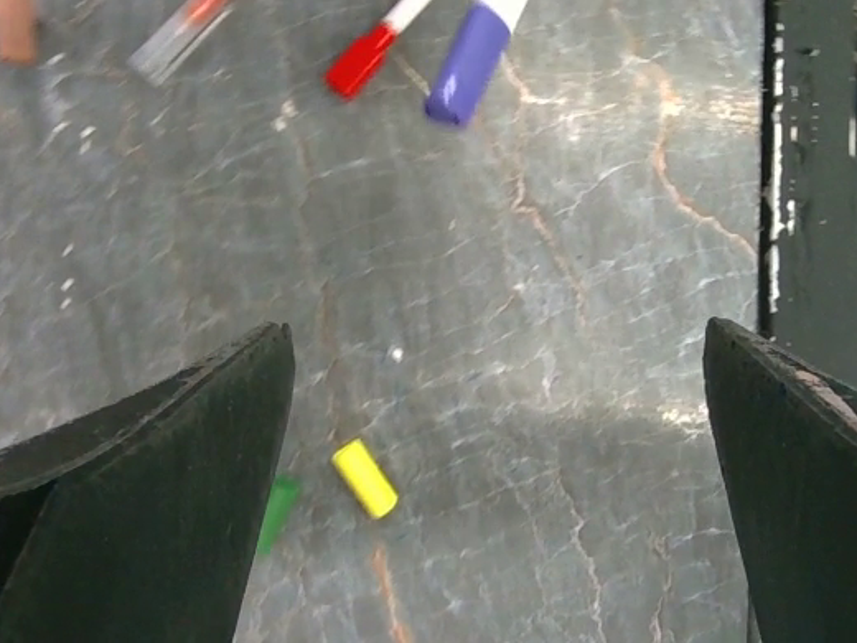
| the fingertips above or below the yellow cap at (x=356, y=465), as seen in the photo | Above |
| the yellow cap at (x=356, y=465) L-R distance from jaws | Left 5.8 cm |
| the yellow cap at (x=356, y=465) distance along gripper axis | 3.4 cm |
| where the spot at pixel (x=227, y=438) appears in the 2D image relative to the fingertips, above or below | Below |
